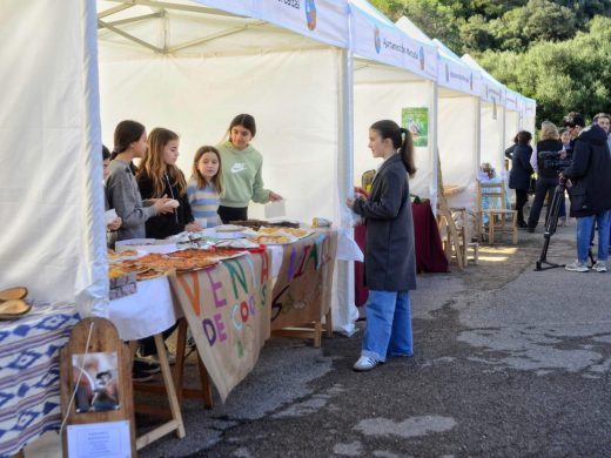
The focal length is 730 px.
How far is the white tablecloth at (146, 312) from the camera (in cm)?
314.8
